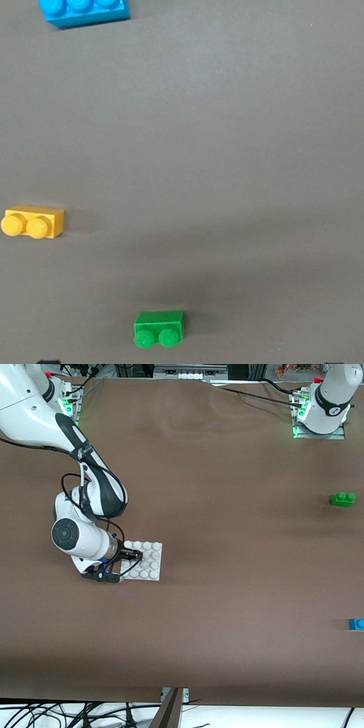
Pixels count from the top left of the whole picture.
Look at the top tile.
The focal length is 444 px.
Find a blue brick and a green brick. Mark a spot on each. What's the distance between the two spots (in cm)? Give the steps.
Blue brick: pixel (85, 2), depth: about 50.5 cm
Green brick: pixel (160, 329), depth: about 58.7 cm
Difference across the image: about 40.4 cm
Depth difference = 58.7 - 50.5 = 8.2 cm
Total distance = sqrt(difference across the image^2 + depth difference^2) = sqrt(40.4^2 + 8.2^2) = 41.2 cm
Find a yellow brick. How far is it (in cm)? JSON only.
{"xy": [34, 222], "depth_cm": 54.7}
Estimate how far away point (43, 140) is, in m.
0.578
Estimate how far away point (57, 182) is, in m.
0.588
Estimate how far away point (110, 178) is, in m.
0.588
